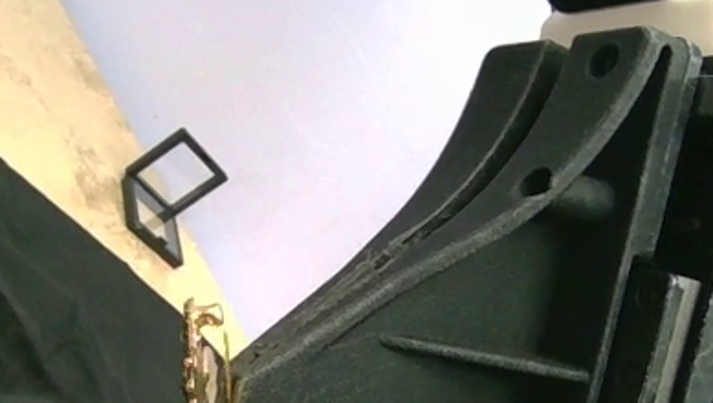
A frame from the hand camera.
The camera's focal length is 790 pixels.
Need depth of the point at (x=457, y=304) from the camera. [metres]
It's about 0.173 m away.

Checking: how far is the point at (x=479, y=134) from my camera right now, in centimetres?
Roughly 20.1 cm.

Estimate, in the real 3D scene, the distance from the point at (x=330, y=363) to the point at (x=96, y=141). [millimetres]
They're about 587 mm apart.

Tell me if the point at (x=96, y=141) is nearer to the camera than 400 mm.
No.

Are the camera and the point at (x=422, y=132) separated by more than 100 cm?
No.

